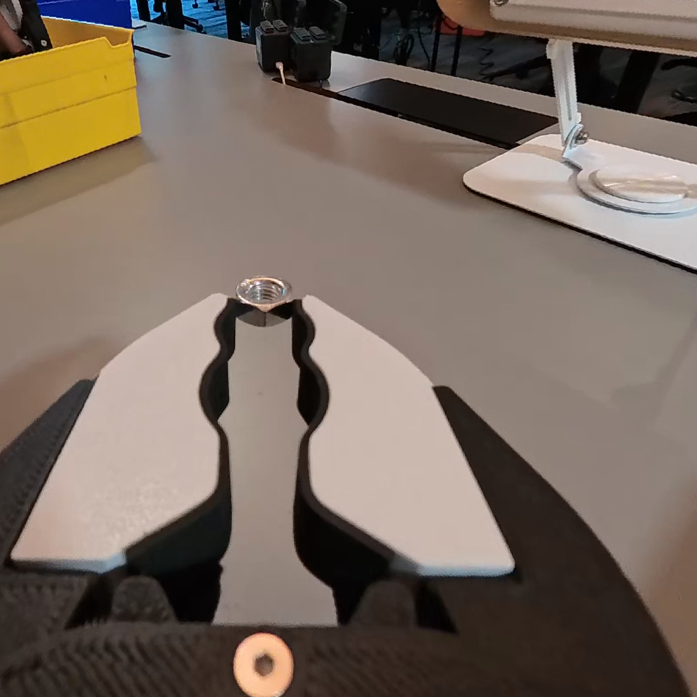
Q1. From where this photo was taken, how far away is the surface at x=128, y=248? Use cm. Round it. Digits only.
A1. 35

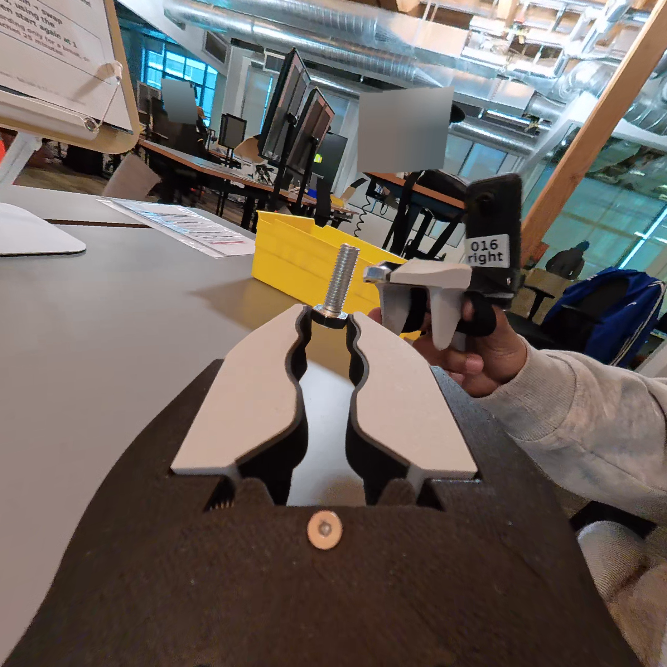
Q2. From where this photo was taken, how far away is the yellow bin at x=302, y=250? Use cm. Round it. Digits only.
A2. 42

